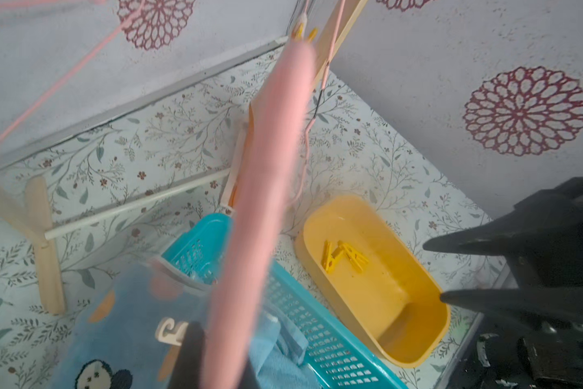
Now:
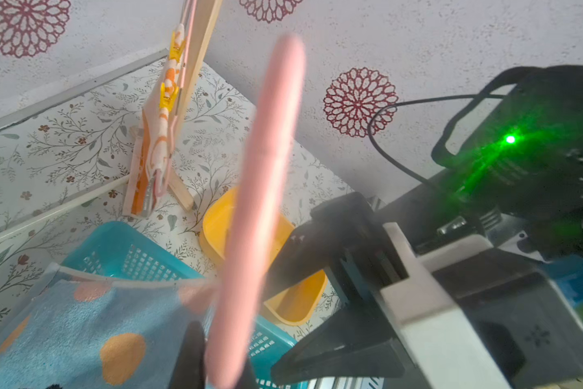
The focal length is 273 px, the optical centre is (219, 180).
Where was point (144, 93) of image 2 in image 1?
[250, 86]
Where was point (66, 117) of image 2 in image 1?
[179, 107]
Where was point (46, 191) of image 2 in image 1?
[158, 174]
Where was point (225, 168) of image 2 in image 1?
[329, 173]
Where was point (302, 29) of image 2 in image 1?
[449, 17]
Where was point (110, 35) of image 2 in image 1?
[226, 28]
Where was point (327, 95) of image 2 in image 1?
[472, 99]
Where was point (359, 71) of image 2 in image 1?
[529, 71]
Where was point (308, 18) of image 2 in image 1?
[461, 4]
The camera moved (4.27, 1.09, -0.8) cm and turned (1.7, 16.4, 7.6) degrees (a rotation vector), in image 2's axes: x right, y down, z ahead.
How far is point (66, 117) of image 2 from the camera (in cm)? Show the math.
Match in image 1: (179, 107)
Lens distortion: small
Without the rotation = (179, 107) rotated by (-1.7, -16.4, -7.6) degrees = (84, 121)
Disparity in x = 84 − 66 = 18 px
Pixels from centre = 84 − 219 = -135 px
Depth = (focal length × move right − pixels from centre × move ahead) / disparity = (273 × 4.27 − (-135) × (-0.8)) / 18 = (1165.71 − 108) / 18 = 1057.71 / 18 = 58.8 cm
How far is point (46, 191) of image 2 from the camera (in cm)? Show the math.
Match in image 1: (158, 174)
Lens distortion: small
Without the rotation = (158, 174) rotated by (-1.7, -16.4, -7.6) degrees = (68, 197)
Disparity in x = 68 − 46 = 22 px
Pixels from centre = 68 − 219 = -151 px
Depth = (focal length × move right − pixels from centre × move ahead) / disparity = (273 × 4.27 − (-151) × (-0.8)) / 22 = (1165.71 − 120.8) / 22 = 1044.91 / 22 = 47.5 cm
